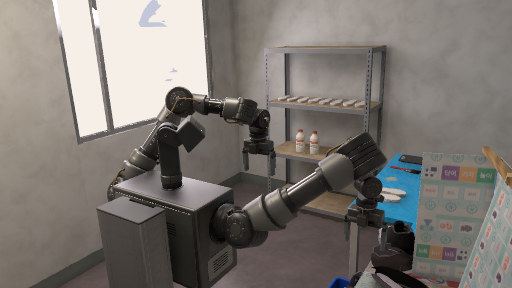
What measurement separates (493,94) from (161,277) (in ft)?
9.791

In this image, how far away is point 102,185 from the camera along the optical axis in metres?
3.024

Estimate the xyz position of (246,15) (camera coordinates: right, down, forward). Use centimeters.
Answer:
(-10.0, -135.9, 404.4)

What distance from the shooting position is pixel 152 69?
3372 millimetres

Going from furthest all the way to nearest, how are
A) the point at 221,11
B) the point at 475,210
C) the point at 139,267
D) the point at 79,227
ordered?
the point at 221,11
the point at 79,227
the point at 475,210
the point at 139,267

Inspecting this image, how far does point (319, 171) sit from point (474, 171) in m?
0.796

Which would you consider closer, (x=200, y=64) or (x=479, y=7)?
(x=479, y=7)

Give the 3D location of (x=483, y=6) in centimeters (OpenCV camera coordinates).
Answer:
(172.5, -104.2, 289.8)

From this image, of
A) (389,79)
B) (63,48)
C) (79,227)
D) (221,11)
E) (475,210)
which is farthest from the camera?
(221,11)

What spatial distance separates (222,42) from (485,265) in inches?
132.76

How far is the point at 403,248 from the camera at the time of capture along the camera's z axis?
1.754 meters

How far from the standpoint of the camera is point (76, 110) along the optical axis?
2822 mm

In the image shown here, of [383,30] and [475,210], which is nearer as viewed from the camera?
[475,210]

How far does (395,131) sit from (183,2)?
2.302 metres

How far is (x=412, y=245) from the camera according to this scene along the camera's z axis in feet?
5.753

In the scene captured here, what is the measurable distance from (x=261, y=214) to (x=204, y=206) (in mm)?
162

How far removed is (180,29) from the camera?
141.40 inches

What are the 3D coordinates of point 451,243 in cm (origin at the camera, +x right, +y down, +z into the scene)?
(78.8, 40.1, 154.2)

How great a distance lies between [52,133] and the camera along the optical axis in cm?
263.2

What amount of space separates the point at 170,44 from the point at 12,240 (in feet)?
6.610

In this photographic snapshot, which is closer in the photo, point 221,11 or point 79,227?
point 79,227

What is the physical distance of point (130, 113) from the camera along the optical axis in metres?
3.234

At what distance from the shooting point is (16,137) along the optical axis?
243.9cm
